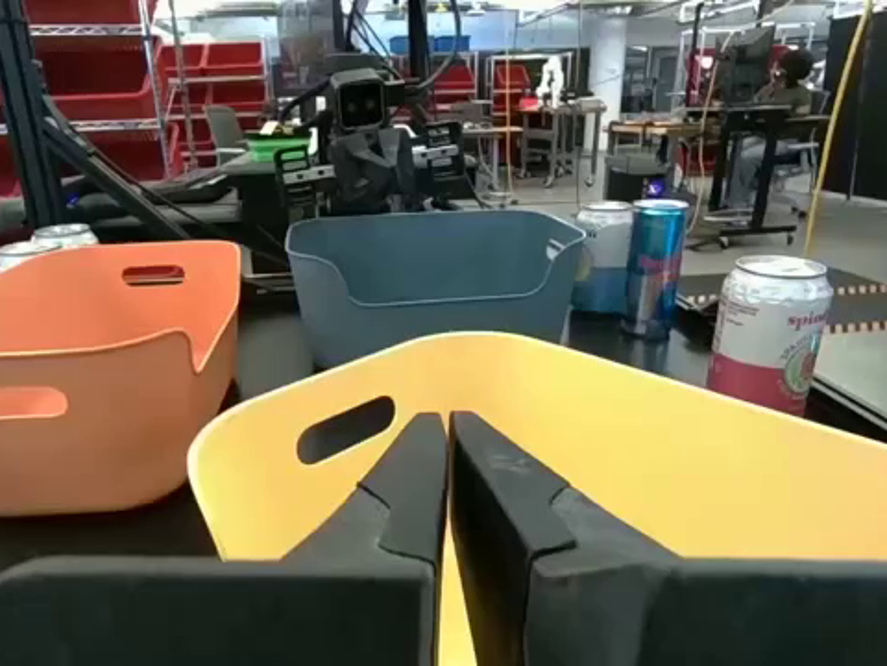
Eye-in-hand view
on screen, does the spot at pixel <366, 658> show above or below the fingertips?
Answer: The spot at pixel <366, 658> appears below the fingertips in the camera image.
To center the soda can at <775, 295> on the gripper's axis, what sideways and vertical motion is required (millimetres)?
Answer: You'd move 255 millimeters to the right and 61 millimeters down.
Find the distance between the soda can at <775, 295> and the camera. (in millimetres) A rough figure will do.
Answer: 404 millimeters, roughly.
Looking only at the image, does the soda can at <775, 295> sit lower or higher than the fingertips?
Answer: In the image, the soda can at <775, 295> appears higher than the fingertips.
